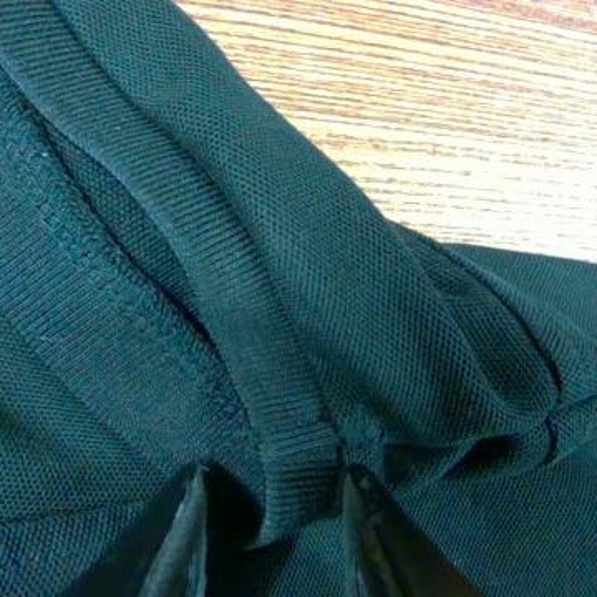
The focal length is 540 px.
1. how far forward along the gripper's axis is the knit fabric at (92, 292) relative to the finger tips
Report lengths in inches.
Approximately 0.5 inches.
2. sideways + vertical offset from gripper axis to the knit fabric
Report lengths in inches.
Jog 1.2 inches left and 1.3 inches up.
